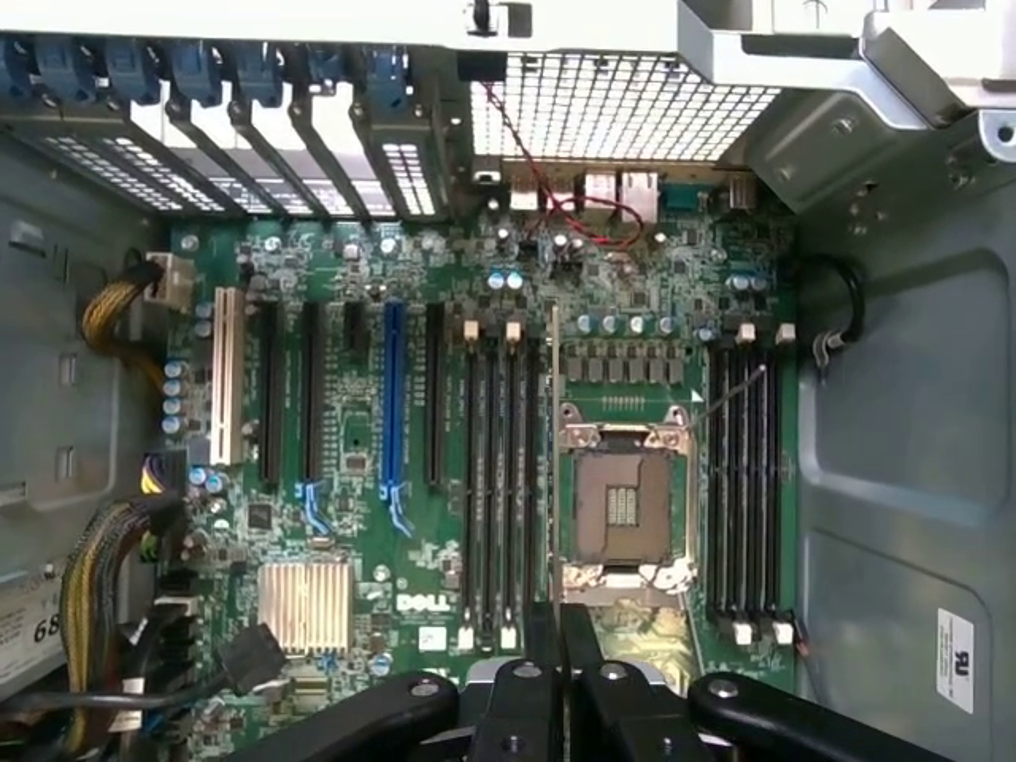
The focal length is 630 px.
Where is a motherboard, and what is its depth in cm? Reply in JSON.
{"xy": [438, 429], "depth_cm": 31.4}
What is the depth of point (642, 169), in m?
0.293
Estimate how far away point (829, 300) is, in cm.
29.8
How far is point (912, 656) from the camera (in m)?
0.233
